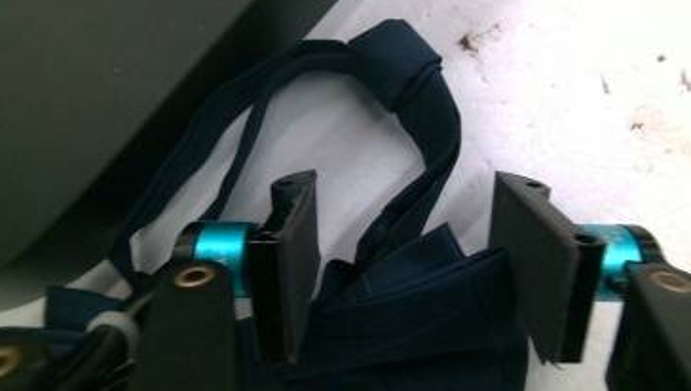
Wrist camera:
the spot at x=333, y=76 camera depth (meters) ... 0.119
the spot at x=614, y=137 camera range (meters) ... 0.107
measured depth of the spot at x=576, y=266 (meters) ... 0.060
depth at the spot at x=530, y=131 (meters) ... 0.110
greater camera distance (the spot at x=650, y=228, the spot at x=71, y=37) ... spot at x=71, y=37
the spot at x=253, y=131 distance from viewpoint (meters) ... 0.115
